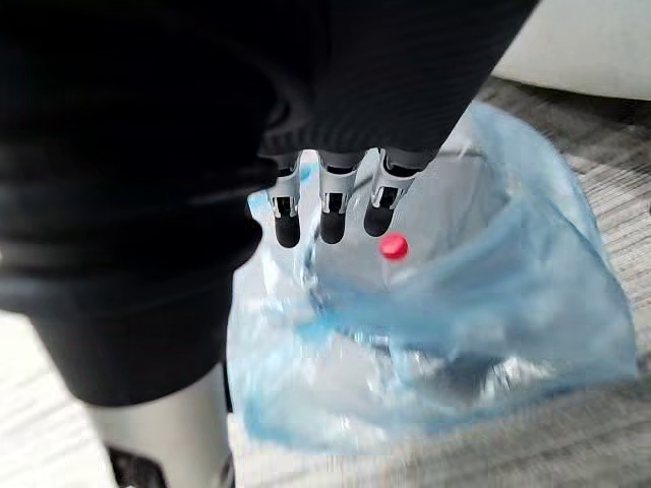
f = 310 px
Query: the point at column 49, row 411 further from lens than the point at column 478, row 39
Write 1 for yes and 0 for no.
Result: 1
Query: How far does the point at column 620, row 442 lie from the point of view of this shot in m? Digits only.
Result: 0.281
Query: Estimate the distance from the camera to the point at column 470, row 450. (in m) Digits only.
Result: 0.334
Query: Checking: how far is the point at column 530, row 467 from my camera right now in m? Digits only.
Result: 0.306
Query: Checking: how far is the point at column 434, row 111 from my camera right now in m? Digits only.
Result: 0.065
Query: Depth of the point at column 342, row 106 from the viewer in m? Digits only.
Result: 0.064
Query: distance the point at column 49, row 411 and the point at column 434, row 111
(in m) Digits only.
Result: 1.059
